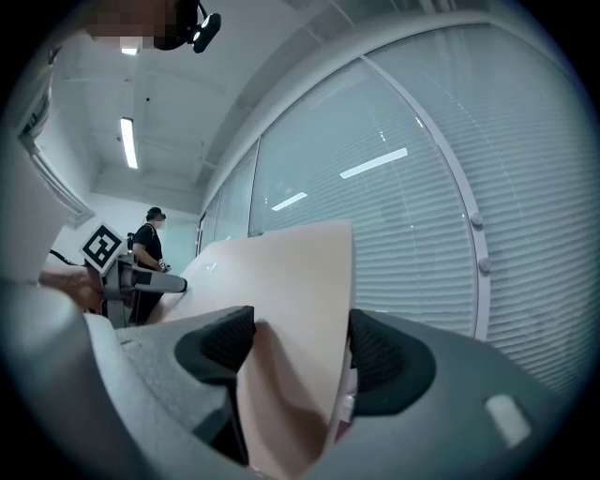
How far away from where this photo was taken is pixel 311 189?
632mm

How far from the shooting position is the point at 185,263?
9.898 ft

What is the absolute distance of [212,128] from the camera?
194.0cm

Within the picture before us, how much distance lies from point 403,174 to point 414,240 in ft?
0.680

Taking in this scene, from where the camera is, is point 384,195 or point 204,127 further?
point 204,127

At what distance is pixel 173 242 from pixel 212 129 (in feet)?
9.341

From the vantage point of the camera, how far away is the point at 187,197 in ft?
10.949

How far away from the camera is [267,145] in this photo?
1071 mm

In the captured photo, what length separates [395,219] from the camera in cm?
37.4

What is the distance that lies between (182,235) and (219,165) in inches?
82.75

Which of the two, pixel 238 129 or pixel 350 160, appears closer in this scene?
pixel 350 160

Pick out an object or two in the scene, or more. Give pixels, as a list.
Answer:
- folder [281, 271]

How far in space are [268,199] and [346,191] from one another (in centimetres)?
54.2

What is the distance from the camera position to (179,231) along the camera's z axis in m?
3.072

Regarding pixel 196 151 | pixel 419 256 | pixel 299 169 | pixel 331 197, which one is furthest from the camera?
pixel 196 151

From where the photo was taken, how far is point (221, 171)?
2.248 meters

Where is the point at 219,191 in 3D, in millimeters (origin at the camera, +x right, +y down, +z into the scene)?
(-1289, -739, 2013)

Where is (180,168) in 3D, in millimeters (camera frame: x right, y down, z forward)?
(-3133, -1819, 2800)
